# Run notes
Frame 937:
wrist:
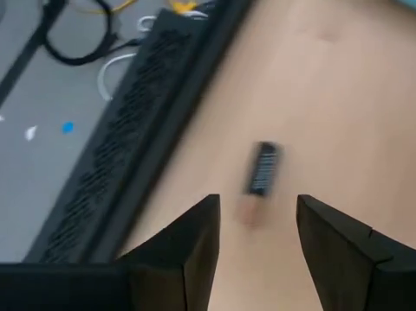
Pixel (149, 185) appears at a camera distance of 17.2 cm.
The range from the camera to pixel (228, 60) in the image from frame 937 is 17.9 cm.
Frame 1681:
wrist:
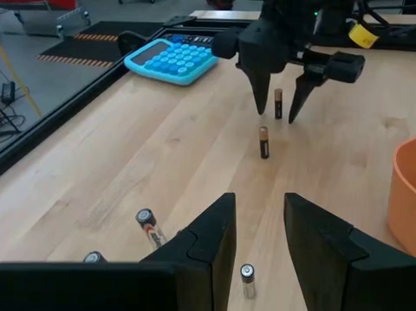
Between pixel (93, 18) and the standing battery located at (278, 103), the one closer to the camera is the standing battery located at (278, 103).
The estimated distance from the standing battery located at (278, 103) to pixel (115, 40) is 316.2 cm.
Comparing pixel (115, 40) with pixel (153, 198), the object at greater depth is pixel (115, 40).
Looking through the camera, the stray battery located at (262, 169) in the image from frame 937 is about 14.8 cm away.
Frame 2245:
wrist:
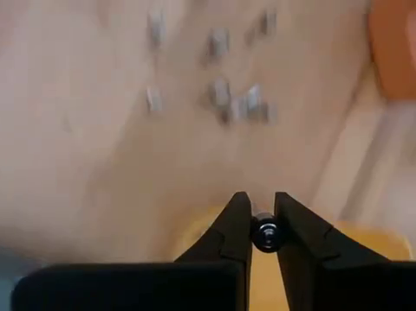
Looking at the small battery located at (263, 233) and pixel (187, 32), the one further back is pixel (187, 32).
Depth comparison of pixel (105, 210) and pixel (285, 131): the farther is pixel (285, 131).
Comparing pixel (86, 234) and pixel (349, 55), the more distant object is pixel (349, 55).
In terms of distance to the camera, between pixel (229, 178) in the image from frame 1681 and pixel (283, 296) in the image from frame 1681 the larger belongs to pixel (229, 178) in the image from frame 1681.
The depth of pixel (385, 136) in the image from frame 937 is 14.9 cm.
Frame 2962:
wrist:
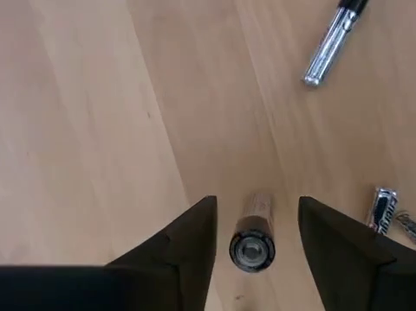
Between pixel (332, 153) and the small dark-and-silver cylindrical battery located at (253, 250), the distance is 6.3 cm.
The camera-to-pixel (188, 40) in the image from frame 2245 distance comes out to 24.4 cm.
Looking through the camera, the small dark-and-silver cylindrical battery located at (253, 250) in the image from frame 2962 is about 8.2 cm away.
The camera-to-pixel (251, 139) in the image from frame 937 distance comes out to 16.5 cm.
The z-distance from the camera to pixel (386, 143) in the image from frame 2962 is 11.4 cm.
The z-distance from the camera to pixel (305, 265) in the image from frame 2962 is 12.8 cm.
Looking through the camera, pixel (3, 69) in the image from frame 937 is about 133.9 cm away.
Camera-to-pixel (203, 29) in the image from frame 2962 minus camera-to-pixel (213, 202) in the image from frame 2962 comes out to 3.1 cm.
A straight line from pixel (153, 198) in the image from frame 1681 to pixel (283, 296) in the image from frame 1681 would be 17.2 cm long.
